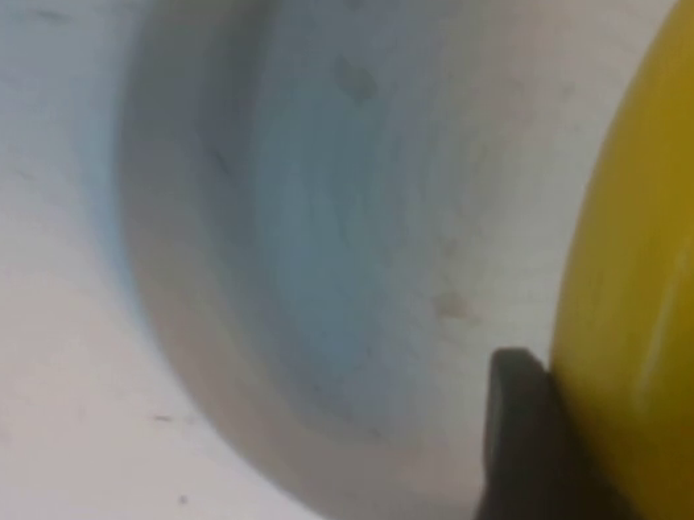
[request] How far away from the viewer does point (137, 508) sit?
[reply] 22.7 cm.
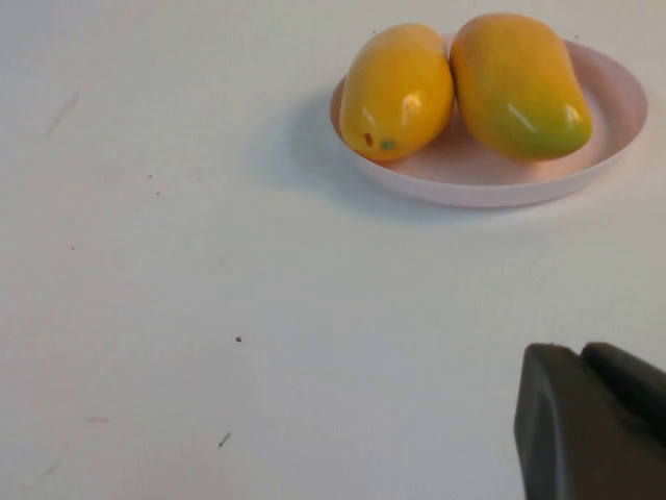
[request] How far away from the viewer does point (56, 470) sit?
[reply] 24.3 cm.
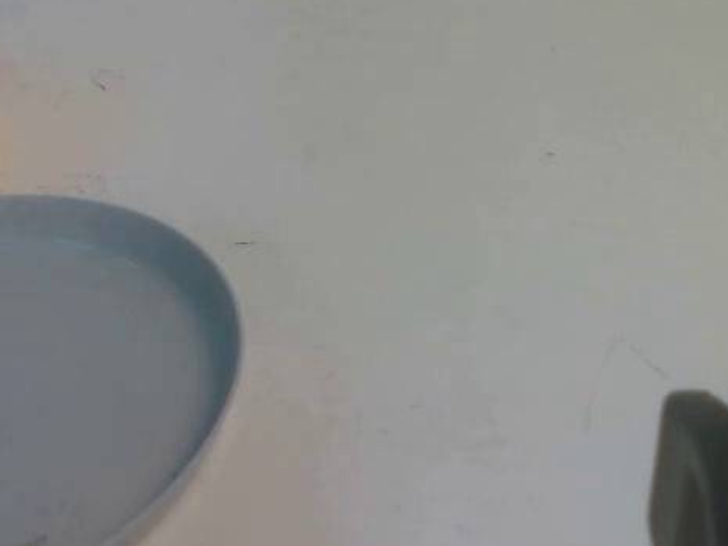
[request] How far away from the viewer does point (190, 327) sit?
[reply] 30.1 cm.
